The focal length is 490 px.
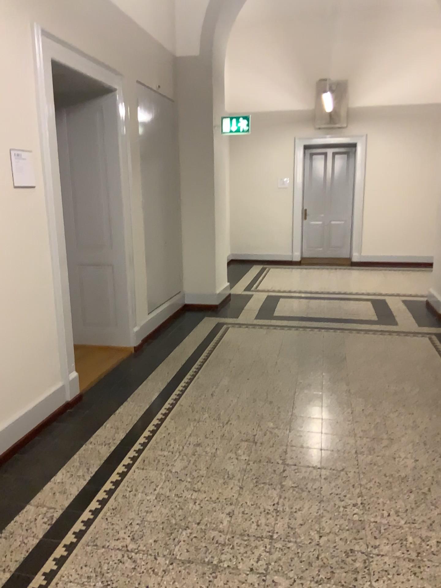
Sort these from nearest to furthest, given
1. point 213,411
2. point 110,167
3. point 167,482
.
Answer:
point 167,482
point 213,411
point 110,167

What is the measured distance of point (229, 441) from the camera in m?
2.95

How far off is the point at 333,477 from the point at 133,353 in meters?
2.41

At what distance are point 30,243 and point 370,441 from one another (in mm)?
2401

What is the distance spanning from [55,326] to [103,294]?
1284 mm

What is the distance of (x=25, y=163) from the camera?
2908mm

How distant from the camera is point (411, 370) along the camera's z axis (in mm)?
4059

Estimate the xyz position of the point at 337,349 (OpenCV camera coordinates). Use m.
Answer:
(1.11, 0.58, 4.59)

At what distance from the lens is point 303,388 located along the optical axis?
147 inches

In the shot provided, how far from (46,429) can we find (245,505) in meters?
1.44

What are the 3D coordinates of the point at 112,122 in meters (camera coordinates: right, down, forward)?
(-0.93, -1.44, 4.22)

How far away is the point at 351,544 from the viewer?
2.09 metres

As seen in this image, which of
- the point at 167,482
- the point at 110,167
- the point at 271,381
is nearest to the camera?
the point at 167,482

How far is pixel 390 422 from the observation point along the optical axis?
316 cm

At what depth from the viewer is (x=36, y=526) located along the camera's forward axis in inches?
86.5

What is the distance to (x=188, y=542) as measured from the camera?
2115mm

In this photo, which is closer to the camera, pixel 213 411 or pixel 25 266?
pixel 25 266

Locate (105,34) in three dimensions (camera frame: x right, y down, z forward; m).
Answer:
(-0.93, -2.06, 3.96)

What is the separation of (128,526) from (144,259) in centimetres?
303

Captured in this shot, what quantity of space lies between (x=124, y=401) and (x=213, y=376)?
0.79 metres

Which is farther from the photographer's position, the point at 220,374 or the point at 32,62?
the point at 220,374

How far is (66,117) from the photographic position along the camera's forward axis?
14.1 feet
